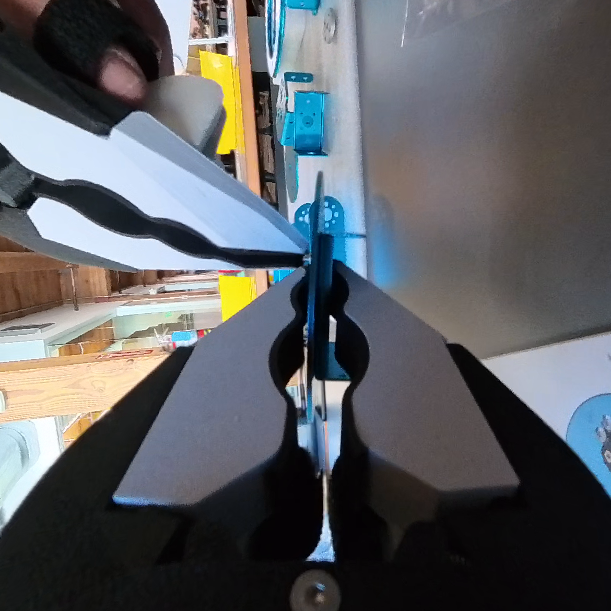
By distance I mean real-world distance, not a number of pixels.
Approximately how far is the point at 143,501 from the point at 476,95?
15.1cm

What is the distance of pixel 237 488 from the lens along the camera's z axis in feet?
0.22

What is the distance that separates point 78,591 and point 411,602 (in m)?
0.04

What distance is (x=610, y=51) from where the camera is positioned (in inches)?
3.58

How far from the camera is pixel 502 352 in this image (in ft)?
0.45

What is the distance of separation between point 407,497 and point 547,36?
120 millimetres

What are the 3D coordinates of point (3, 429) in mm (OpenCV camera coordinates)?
(-2454, 1014, 3573)

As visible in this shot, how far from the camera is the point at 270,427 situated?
76mm

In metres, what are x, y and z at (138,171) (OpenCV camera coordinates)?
(-0.047, -0.038, 0.123)

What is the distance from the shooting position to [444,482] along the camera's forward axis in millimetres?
66

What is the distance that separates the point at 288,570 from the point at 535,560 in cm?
3.3

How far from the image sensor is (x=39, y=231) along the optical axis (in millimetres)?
165

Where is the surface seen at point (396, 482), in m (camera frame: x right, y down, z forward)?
(0.015, 0.029, 0.067)

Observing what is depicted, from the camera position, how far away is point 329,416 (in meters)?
0.41

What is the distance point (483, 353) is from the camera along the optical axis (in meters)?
0.15

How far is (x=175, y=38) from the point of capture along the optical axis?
62.2 cm
